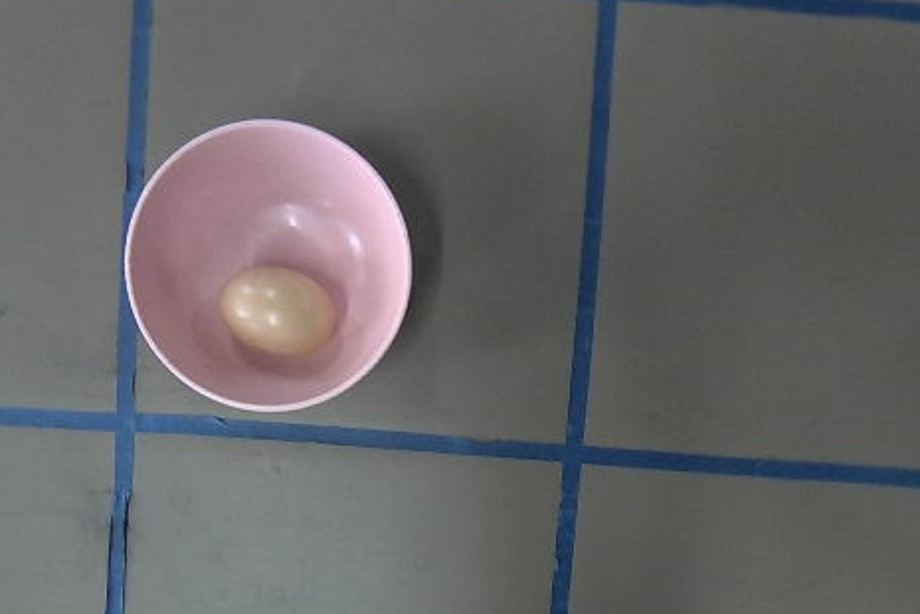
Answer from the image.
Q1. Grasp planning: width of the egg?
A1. Roughly 5.7 cm

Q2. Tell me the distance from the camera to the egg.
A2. Roughly 44.8 cm

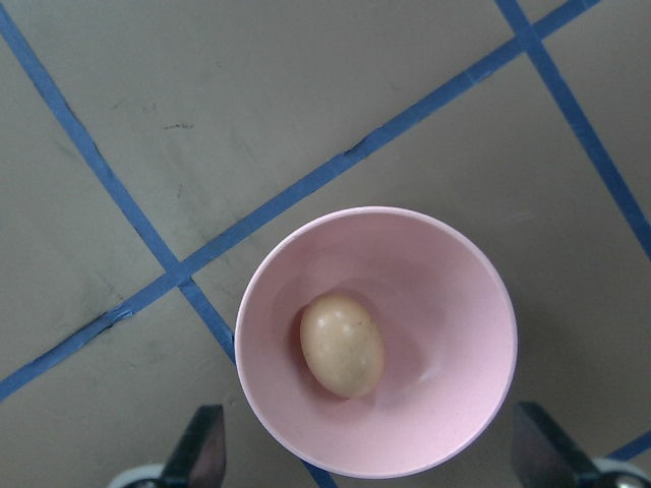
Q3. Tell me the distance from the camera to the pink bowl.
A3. Roughly 23.7 cm

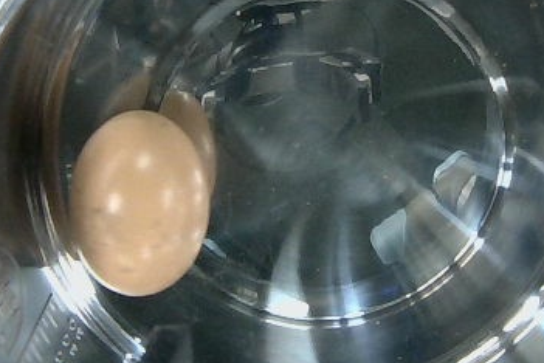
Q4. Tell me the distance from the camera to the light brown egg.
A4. Roughly 22.8 cm

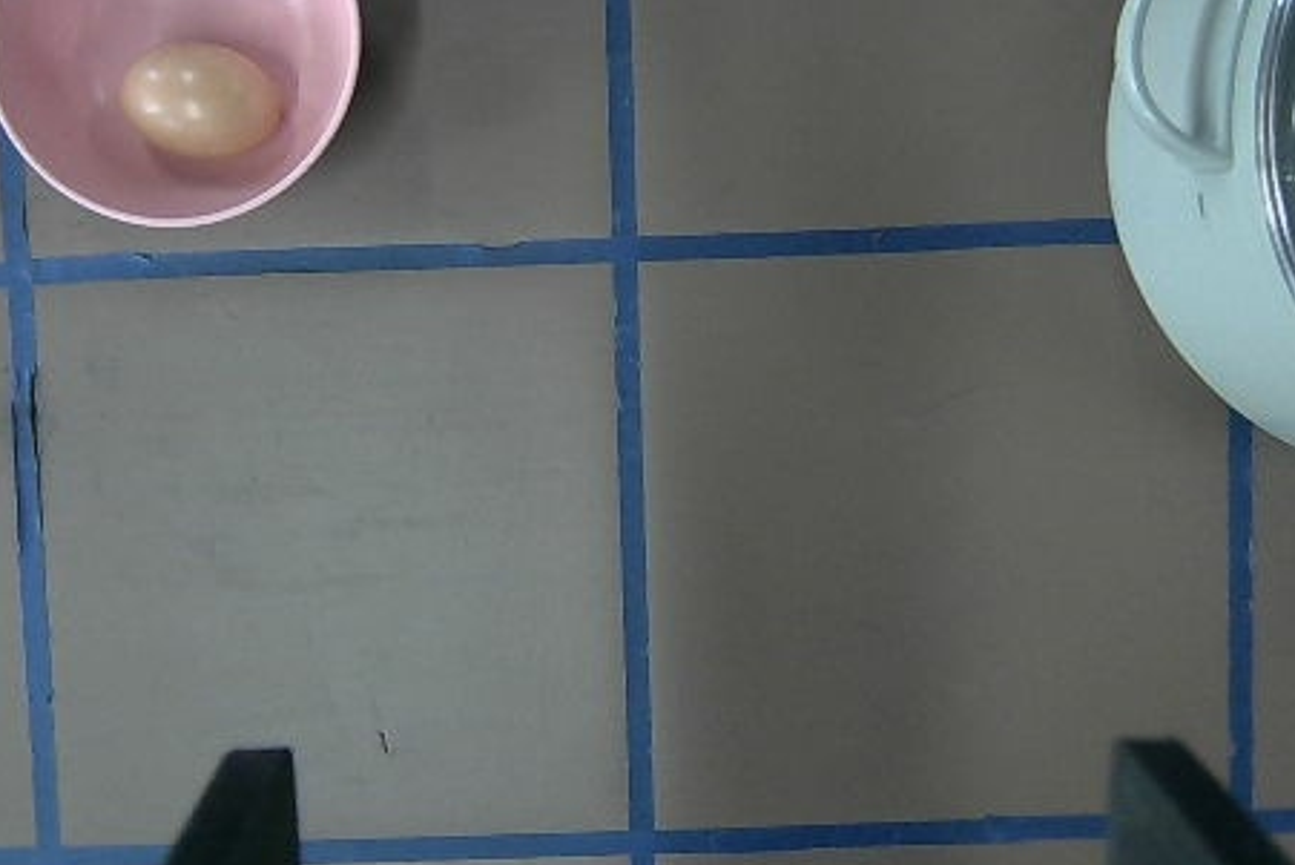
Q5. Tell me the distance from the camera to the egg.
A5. Roughly 48.5 cm

